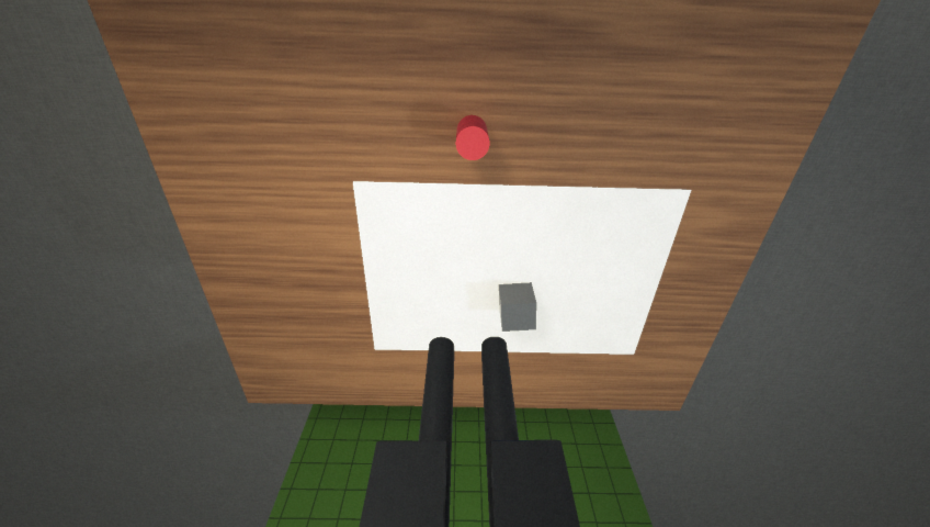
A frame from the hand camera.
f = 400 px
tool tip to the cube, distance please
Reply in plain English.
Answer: Distance from the fingertips to the cube: 13.0 inches.
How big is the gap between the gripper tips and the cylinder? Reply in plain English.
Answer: Distance from the claw tips to the cylinder is estimated at 10.3 inches.
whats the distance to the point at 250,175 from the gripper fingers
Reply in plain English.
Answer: The separation between the fingertips and the point at 250,175 measures 15.6 inches.
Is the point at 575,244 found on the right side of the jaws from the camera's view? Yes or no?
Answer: Yes.
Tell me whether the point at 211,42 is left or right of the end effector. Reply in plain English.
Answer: Aligning the TCP with the point at 211,42 requires a shift to the left.
